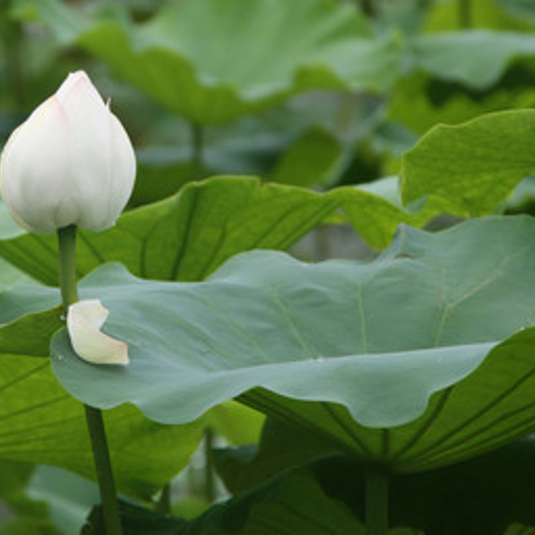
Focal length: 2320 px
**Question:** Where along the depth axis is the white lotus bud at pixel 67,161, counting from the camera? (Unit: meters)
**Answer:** Close to 1.592 meters.

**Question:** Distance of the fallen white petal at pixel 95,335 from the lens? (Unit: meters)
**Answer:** It's about 1.595 meters away.

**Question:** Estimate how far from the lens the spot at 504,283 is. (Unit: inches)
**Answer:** Approximately 70.1 inches.

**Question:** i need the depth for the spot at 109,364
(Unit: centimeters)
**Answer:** I'd say 160.8 centimeters.

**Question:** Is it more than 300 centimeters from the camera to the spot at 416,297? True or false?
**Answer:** false

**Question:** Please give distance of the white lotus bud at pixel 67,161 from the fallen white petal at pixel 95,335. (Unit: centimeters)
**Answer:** The distance is about 12.1 centimeters.

